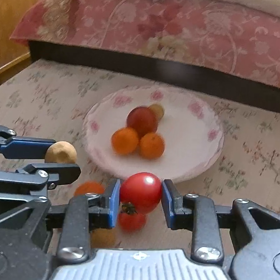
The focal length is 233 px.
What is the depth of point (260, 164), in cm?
28.3
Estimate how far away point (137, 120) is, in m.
0.296
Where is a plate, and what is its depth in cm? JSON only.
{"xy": [203, 117], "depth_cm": 32.4}
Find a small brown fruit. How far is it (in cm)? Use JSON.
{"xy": [157, 111], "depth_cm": 32.7}
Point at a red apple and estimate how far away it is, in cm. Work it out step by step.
Location: (142, 120)
Endpoints: (131, 111), (155, 131)
Span in pixels = √((155 − 131)² + (131 − 111)²) = 31 px
Real span ≈ 4.1 cm
Depth = focal length × real span ÷ span in pixels = 233 × 4.1 ÷ 31 = 30.8 cm
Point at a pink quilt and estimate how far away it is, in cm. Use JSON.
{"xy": [199, 20], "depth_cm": 34.0}
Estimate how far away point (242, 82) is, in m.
0.353
